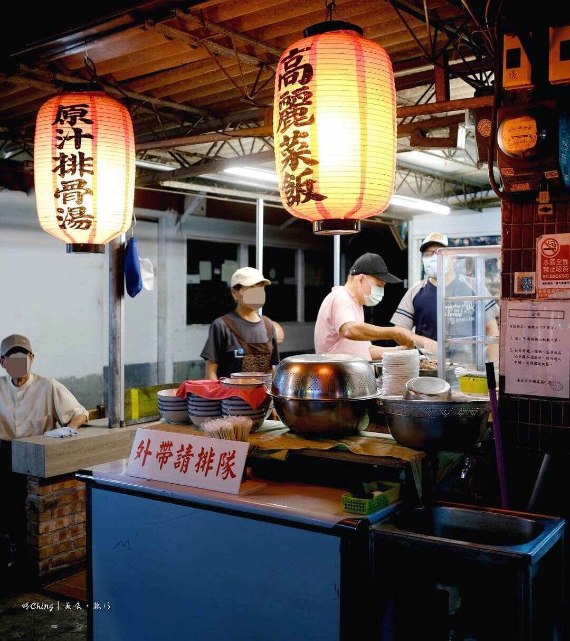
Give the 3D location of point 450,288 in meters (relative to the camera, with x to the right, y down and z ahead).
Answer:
(1.95, -0.38, 7.62)

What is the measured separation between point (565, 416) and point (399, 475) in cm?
93

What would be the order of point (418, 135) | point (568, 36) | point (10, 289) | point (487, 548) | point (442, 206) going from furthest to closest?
1. point (442, 206)
2. point (10, 289)
3. point (418, 135)
4. point (568, 36)
5. point (487, 548)

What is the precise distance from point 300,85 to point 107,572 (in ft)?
9.76

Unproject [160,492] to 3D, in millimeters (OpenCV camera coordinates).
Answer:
(-674, 931, 3520)

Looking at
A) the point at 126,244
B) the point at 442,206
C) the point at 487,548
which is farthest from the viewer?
the point at 442,206

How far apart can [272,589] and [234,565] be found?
0.82ft

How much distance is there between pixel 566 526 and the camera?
10.9 feet

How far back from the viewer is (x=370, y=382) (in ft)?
11.7

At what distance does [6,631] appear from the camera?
4.94 m

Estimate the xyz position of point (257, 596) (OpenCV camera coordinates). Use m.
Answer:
(-0.14, 1.36, 3.20)

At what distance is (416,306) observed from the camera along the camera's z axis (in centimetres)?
800

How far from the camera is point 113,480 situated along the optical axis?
3.77 meters

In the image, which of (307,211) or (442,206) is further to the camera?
(442,206)

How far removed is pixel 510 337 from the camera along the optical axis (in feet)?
11.6

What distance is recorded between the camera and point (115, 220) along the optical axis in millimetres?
4719

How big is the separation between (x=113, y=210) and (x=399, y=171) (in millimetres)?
8785

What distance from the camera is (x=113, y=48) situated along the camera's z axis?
200 inches

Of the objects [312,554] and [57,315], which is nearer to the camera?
[312,554]

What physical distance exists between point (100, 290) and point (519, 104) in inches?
350

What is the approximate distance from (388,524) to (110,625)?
1914 millimetres

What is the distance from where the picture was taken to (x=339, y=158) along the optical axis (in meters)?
3.43

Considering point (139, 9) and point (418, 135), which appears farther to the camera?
point (418, 135)
